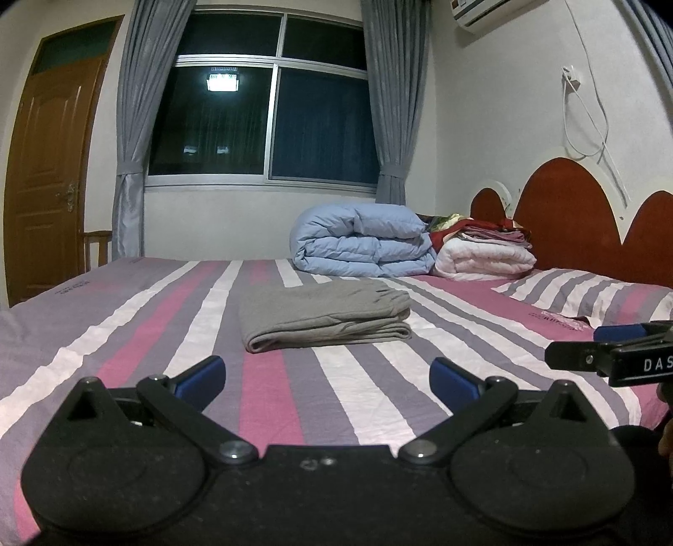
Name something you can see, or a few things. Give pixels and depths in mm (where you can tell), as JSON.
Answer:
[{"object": "striped pillow", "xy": [589, 294], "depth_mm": 643}, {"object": "red headboard", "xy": [567, 210], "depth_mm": 994}, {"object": "folded light-blue duvet", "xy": [362, 244], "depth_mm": 1072}, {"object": "curtained window", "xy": [260, 113]}, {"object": "white quilt", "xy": [483, 258], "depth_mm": 1115}, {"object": "striped bed sheet", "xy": [294, 390], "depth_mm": 319}]

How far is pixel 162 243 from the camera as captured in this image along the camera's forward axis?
5.339ft

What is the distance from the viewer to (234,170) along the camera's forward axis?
1.74m

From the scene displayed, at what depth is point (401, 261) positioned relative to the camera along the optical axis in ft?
3.66

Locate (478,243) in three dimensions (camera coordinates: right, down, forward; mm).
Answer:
(571, -170, 1101)

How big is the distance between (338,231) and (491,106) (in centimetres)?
132.7

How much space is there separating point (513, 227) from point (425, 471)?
1.49 m

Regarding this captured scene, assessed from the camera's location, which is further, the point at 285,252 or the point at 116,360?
the point at 285,252

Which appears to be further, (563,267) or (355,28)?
(355,28)

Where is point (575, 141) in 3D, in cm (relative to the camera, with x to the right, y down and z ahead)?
(107.2, -63.5, 93.2)

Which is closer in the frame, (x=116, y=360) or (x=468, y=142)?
(x=116, y=360)

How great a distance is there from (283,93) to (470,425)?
2.13 meters

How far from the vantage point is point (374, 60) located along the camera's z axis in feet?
5.61

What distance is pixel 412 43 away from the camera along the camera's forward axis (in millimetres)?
1754

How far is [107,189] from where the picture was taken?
4.670 feet

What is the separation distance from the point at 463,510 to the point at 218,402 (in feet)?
0.92

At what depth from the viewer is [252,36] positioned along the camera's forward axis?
157.2 centimetres

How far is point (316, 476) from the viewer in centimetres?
5.2
